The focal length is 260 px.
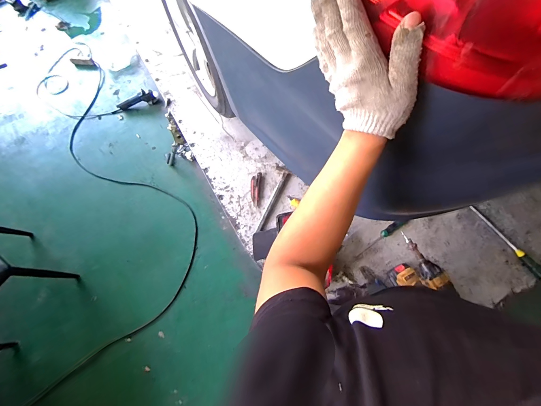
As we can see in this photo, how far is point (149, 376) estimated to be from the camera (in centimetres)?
125.8

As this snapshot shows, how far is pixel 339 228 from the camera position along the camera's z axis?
1.250 feet

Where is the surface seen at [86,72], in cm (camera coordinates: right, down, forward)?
(-145.8, -103.7, 204.2)

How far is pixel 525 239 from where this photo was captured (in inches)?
39.14

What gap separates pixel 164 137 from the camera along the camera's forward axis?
1845mm

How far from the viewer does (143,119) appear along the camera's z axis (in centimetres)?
188.7

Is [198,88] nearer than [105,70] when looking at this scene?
Yes

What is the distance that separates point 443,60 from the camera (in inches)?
10.72

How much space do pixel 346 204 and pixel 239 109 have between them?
20.76 inches

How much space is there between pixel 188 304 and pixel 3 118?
1964mm

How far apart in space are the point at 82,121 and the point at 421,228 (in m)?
2.337

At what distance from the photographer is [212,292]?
156.5 centimetres

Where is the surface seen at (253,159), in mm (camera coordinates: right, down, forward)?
(-78, -199, 1162)

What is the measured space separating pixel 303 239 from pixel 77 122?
226.2 centimetres

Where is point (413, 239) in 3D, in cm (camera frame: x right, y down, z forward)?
(56.8, 14.4, 102.1)

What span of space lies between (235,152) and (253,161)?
100mm

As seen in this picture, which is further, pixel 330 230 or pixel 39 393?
pixel 39 393

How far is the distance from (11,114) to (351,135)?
103.66 inches

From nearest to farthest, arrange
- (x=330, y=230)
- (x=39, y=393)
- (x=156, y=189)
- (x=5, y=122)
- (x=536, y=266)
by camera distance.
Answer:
(x=330, y=230) < (x=536, y=266) < (x=39, y=393) < (x=156, y=189) < (x=5, y=122)

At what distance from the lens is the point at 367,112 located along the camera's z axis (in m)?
0.320

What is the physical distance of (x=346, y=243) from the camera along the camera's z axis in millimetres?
1012

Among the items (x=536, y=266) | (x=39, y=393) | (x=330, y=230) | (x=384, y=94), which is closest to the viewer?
(x=384, y=94)

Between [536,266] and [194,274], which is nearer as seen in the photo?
[536,266]
